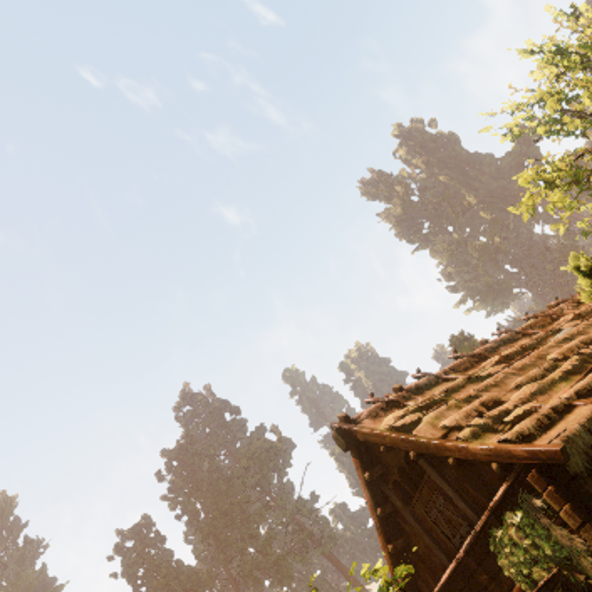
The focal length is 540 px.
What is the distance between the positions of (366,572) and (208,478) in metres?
64.6

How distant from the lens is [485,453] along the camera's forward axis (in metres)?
10.6

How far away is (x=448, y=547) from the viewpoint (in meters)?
13.4

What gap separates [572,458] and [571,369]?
421 cm

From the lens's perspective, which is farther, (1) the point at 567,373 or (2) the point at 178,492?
(2) the point at 178,492

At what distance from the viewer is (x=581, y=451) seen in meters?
9.62

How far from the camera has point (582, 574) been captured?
386 inches

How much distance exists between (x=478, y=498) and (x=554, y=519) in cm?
219

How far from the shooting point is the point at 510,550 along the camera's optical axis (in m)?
11.0

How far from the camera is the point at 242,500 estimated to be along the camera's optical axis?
68780mm

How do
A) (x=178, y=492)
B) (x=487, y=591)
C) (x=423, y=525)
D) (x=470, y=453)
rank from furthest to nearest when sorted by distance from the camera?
(x=178, y=492) > (x=423, y=525) > (x=487, y=591) > (x=470, y=453)

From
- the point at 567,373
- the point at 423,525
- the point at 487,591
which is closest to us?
the point at 487,591

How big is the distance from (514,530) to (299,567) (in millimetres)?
75330

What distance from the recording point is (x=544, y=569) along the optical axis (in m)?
10.4

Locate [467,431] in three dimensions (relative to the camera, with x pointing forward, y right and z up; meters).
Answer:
(11.28, 3.57, -2.79)

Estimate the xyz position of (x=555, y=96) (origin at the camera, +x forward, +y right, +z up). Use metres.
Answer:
(19.97, 9.89, 7.62)

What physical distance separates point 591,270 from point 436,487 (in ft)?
20.2

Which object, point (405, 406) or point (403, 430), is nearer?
point (403, 430)

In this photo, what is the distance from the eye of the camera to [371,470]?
1447 cm

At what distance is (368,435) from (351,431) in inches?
25.4

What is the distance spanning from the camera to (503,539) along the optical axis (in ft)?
36.0

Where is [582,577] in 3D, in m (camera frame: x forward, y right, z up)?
(9.72, 5.09, -4.96)

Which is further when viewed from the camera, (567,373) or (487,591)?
(567,373)
